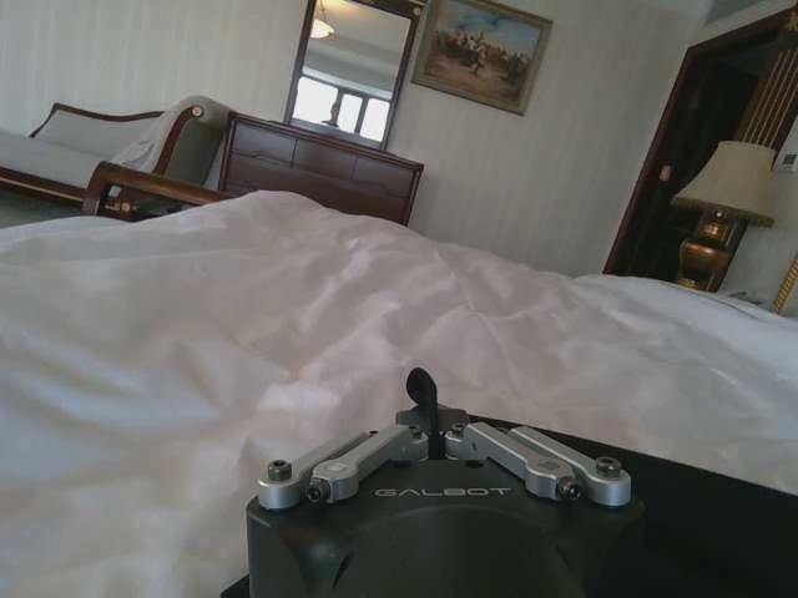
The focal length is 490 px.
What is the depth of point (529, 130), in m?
3.401
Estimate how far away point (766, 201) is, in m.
2.165
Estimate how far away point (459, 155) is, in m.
3.411
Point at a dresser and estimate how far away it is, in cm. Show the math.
Pixel: (272, 156)
Edges: (225, 151), (414, 196)
Size in the image = √((414 − 225)² + (196 − 151)²) = 194 px
True size ≈ 113.2 cm
Depth = focal length × true size / size in the image = 490 × 113.2 / 194 = 285.9 cm
